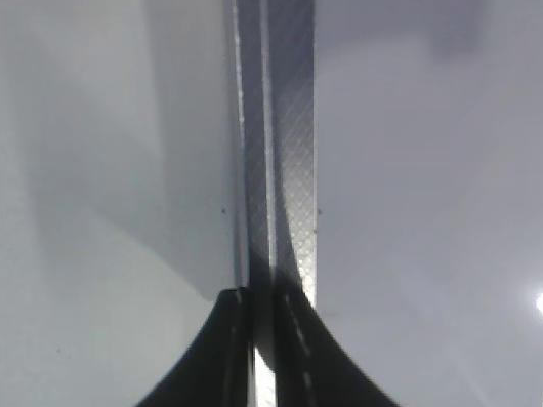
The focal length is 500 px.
How far back from the lens is the spot at pixel (x=72, y=323)? -> 11.3 cm.
From the camera, how far is the spot at pixel (x=300, y=109)? -> About 9.8 cm.
How far into the scene is the spot at pixel (x=19, y=371), counting from the camera? -> About 11.6 cm from the camera.
Find the real distance, not the image one, between the spot at pixel (x=95, y=363) and the spot at pixel (x=371, y=171). -> About 7.7 cm.
closer to camera: the spot at pixel (x=371, y=171) or the spot at pixel (x=291, y=371)? -> Closer: the spot at pixel (x=291, y=371)
